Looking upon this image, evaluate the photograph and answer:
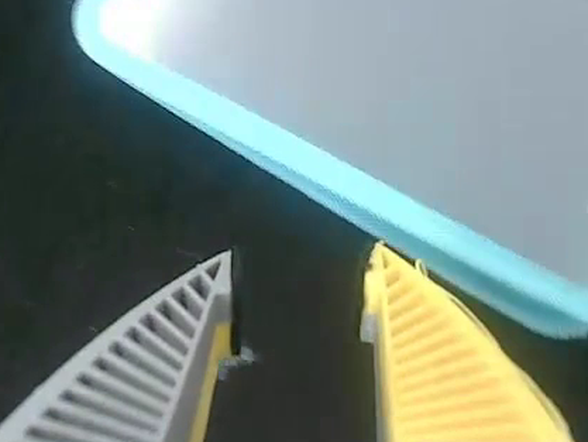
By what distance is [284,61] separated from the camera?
23.8 cm

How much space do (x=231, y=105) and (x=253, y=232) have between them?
4.4 centimetres

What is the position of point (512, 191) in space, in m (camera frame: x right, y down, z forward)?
(0.077, -0.010, 0.224)

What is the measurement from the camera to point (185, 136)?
0.23m

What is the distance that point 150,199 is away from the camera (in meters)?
0.23

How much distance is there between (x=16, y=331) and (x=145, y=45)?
110 millimetres

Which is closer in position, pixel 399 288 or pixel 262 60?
pixel 399 288

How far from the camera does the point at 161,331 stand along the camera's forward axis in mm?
109

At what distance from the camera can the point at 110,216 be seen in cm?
22.4

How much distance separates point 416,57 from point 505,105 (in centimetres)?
3.7

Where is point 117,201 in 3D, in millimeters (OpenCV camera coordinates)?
(-62, -7, 225)

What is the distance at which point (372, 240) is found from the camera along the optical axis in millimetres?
220

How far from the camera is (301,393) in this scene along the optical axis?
20.7 cm

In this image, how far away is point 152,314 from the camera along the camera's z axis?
0.11m

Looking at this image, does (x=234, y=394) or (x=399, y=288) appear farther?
(x=234, y=394)

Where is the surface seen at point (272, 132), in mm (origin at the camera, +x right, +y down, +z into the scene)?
(-7, -29, 211)

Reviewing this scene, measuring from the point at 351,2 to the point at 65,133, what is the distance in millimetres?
119

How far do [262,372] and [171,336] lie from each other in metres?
0.11

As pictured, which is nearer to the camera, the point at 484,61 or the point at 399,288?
the point at 399,288

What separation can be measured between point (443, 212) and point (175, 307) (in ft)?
0.43

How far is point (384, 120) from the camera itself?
9.11 inches
